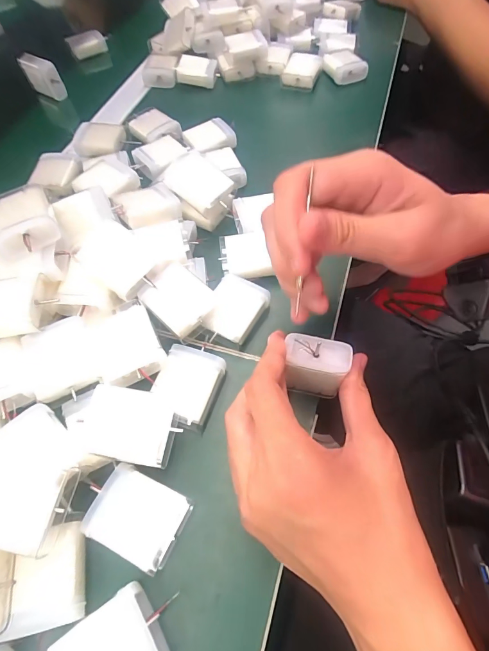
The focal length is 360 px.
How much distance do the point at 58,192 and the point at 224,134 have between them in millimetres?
182

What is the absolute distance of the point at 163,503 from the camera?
20.6 cm

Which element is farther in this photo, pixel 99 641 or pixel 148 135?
pixel 148 135

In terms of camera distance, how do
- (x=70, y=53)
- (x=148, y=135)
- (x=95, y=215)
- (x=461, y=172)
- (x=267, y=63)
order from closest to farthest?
(x=95, y=215) → (x=148, y=135) → (x=267, y=63) → (x=70, y=53) → (x=461, y=172)

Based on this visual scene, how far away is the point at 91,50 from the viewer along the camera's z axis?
1.770 ft

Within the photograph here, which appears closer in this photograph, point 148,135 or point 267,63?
point 148,135

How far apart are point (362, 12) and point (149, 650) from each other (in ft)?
2.48

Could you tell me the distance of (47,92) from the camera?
48.0 cm

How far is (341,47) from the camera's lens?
0.47 meters

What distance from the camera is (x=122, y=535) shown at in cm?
19.7

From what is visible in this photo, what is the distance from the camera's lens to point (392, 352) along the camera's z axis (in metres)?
0.45

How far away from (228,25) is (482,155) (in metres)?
0.44

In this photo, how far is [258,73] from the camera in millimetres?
468

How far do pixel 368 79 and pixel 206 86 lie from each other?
206mm

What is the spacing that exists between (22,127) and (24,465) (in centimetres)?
118.3

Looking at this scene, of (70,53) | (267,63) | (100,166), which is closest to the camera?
(100,166)

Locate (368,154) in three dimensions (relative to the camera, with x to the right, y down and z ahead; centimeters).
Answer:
(6.5, -8.9, 18.6)

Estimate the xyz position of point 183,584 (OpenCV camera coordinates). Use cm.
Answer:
(-3.4, 14.6, 20.1)

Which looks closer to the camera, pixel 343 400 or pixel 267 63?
pixel 343 400

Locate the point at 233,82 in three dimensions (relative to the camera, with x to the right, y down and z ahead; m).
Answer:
(-0.014, -0.318, 0.465)

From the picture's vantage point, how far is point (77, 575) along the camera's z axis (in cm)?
19.1

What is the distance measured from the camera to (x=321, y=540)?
15.9cm

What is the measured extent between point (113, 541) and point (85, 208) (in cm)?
23.4
